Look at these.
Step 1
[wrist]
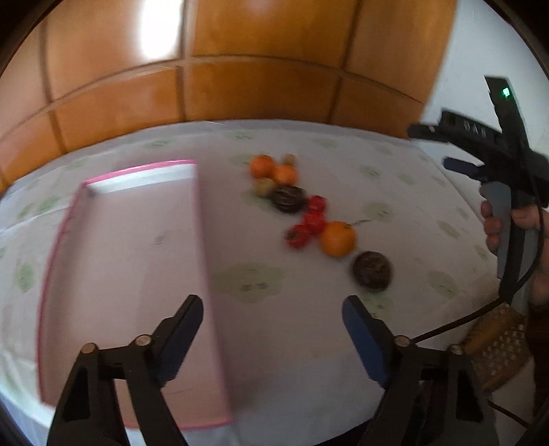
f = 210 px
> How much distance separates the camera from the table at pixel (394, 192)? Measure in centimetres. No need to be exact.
~35 centimetres.
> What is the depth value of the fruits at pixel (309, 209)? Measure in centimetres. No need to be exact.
~27 centimetres.
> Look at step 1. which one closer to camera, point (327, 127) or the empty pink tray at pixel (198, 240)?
The empty pink tray at pixel (198, 240).
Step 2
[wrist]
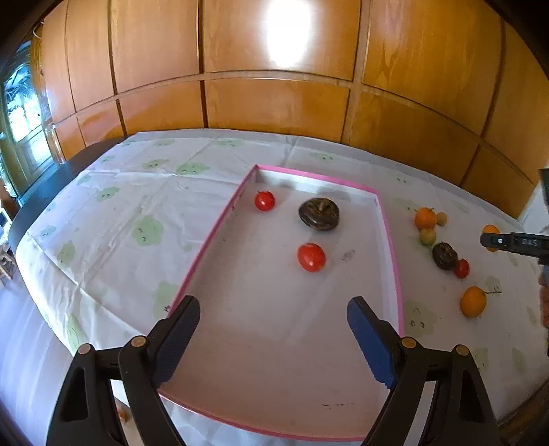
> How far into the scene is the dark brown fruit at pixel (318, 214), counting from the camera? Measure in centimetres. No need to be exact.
~24 centimetres.
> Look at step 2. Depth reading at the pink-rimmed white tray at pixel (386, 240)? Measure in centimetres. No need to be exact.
~22 centimetres.
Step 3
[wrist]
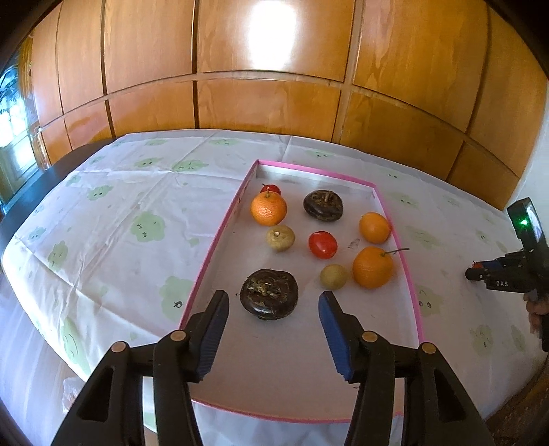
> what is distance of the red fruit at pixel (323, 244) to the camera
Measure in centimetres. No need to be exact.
~20 centimetres.
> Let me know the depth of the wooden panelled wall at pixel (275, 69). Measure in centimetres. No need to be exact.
~37 centimetres.
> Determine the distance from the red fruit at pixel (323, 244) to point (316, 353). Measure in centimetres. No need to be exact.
~10 centimetres.
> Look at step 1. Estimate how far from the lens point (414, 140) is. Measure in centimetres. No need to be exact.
~60 centimetres.
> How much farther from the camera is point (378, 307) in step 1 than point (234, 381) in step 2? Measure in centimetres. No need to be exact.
6 centimetres.
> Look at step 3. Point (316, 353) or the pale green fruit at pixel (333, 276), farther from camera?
The pale green fruit at pixel (333, 276).
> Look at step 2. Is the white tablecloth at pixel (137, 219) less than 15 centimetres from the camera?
Nope.
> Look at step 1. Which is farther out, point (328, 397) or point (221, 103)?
Point (221, 103).
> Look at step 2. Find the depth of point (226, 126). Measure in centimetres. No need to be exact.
~51 centimetres.
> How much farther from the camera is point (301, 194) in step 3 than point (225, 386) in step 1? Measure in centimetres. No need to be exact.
16 centimetres.
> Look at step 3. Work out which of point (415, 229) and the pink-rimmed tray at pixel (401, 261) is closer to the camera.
The pink-rimmed tray at pixel (401, 261).
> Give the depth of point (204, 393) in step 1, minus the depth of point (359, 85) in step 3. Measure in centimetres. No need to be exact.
-24 centimetres.
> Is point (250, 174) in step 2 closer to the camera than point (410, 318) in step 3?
Nope.
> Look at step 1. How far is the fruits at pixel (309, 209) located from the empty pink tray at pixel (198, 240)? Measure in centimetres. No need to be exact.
~14 centimetres.
